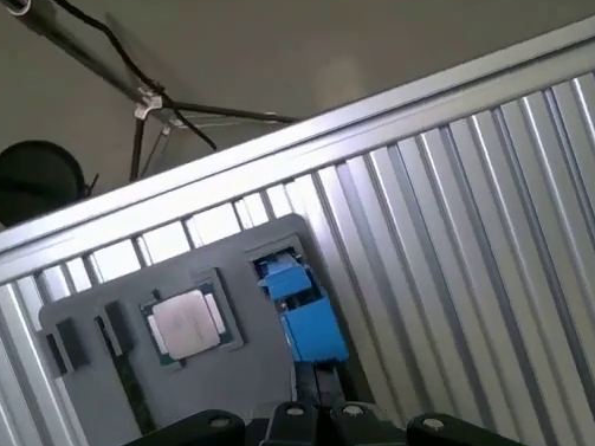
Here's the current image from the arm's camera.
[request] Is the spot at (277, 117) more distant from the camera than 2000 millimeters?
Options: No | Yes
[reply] No
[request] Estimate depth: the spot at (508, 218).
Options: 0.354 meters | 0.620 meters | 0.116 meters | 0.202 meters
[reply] 0.354 meters
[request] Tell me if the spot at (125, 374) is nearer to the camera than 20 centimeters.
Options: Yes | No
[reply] No
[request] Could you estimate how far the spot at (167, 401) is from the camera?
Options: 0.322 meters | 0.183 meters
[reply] 0.322 meters
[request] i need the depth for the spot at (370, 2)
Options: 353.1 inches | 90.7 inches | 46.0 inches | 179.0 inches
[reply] 46.0 inches
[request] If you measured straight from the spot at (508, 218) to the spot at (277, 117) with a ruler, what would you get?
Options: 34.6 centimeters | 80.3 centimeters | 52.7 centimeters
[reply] 80.3 centimeters
